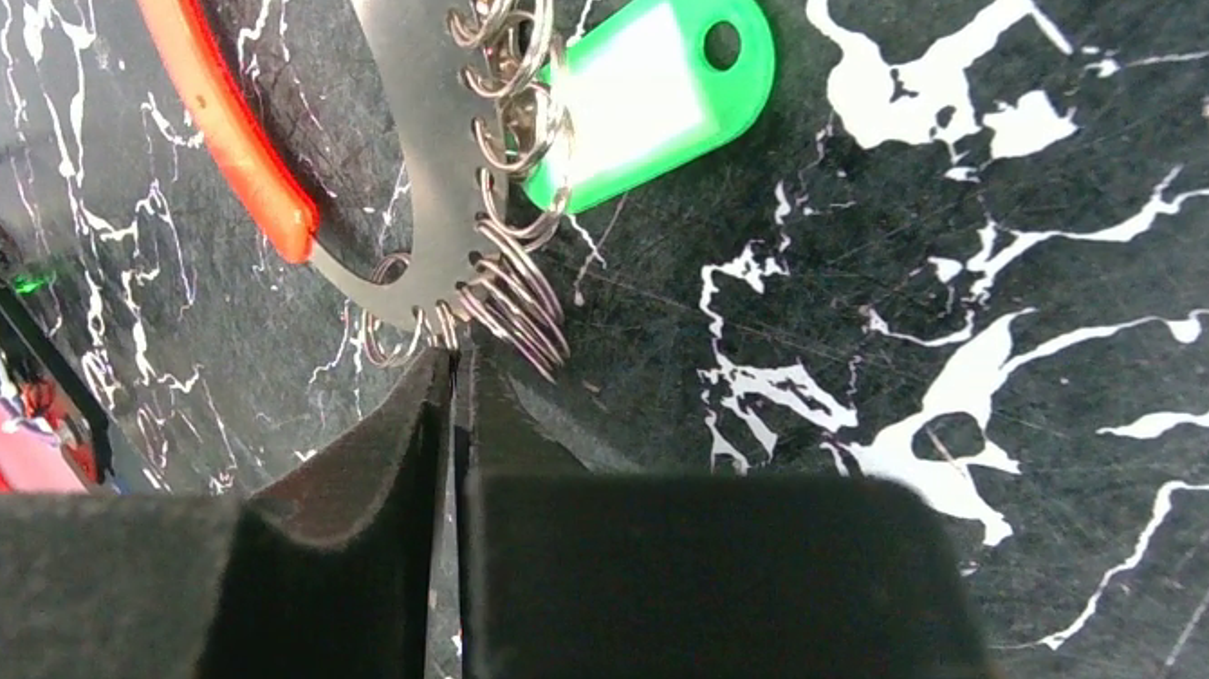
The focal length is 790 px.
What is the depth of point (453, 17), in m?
0.125
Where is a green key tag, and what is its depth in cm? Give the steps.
Pixel: (646, 83)
Opposite edges: (604, 22), (677, 167)
Apparent span = √((677 - 604)² + (167 - 22)²) = 162 px
Real span ≈ 2.2 cm
Depth = focal length × real span / apparent span = 790 × 2.2 / 162 = 10.7 cm
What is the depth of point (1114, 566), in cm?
9.3
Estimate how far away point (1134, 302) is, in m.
0.081
